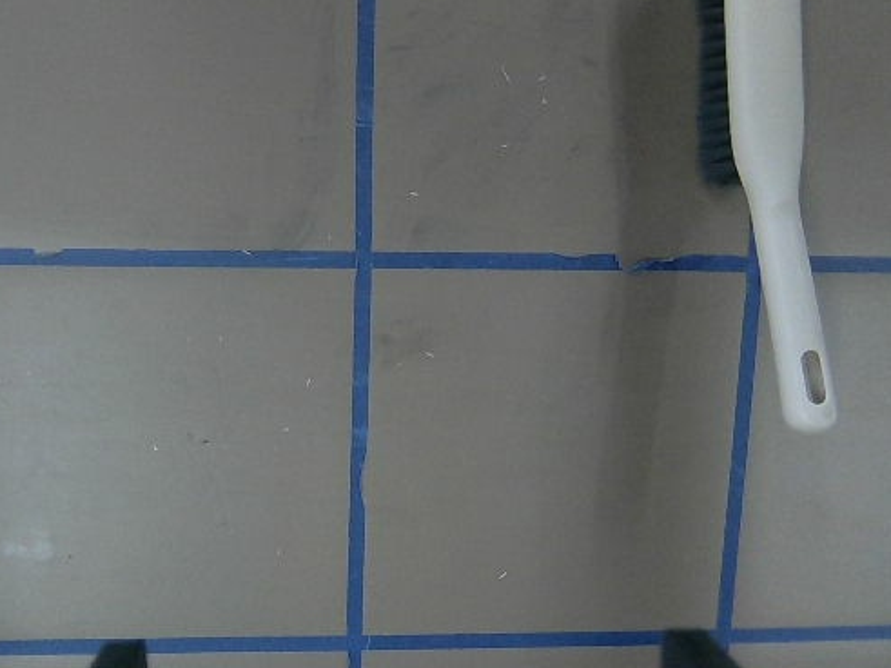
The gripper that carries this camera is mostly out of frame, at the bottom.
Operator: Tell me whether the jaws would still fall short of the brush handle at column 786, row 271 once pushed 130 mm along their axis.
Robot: yes
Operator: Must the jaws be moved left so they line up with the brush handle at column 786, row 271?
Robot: no
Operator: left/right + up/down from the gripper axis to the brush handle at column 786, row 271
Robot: 218 mm right; 70 mm up
